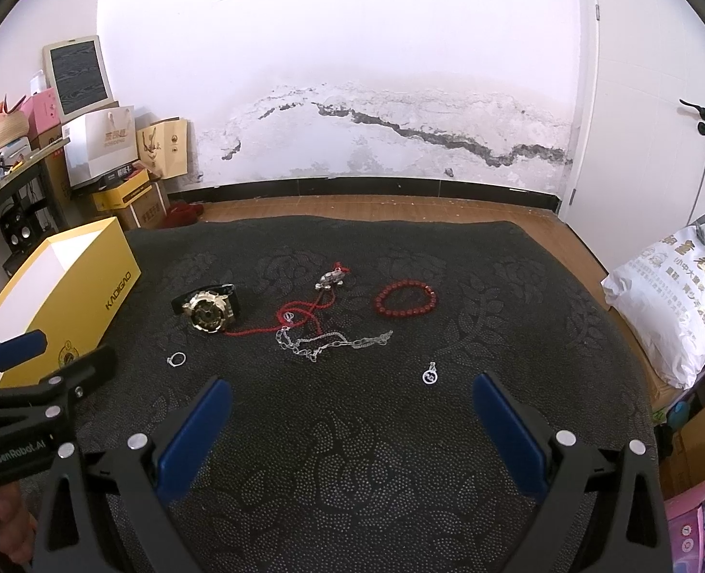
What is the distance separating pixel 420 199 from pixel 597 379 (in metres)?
1.45

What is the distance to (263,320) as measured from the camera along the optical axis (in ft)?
1.02

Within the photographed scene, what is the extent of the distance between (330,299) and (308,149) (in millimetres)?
1358

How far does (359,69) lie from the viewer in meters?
1.16

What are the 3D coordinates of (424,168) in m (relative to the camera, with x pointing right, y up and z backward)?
(0.391, 0.644, -1.486)

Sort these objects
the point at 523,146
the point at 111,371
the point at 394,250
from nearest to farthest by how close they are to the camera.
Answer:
the point at 111,371, the point at 394,250, the point at 523,146

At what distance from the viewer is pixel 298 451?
20.4 centimetres

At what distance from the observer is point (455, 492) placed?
0.17 metres

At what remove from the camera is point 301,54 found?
1.10m

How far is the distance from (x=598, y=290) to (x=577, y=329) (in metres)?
1.08

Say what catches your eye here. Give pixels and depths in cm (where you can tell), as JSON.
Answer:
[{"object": "charm", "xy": [429, 375], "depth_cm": 25.5}, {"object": "white door", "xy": [665, 100]}, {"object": "white printed bag", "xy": [670, 307]}]

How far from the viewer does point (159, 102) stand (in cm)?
119.2

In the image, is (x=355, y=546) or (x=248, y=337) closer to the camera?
(x=355, y=546)

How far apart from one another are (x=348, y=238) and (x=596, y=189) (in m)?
1.51

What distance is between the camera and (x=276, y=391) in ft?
0.81

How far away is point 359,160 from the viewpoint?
1483 millimetres

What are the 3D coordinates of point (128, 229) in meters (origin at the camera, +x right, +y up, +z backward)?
(-1.125, 0.295, -1.145)

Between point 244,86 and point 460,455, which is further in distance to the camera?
point 244,86
